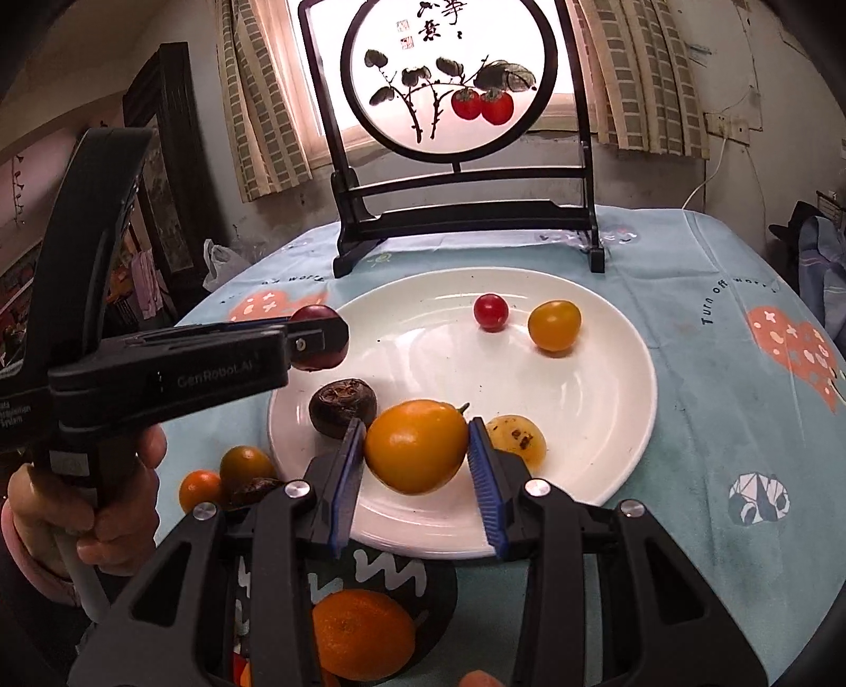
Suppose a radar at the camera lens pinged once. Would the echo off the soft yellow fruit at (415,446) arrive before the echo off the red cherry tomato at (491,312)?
Yes
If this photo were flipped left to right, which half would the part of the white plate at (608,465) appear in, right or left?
Left
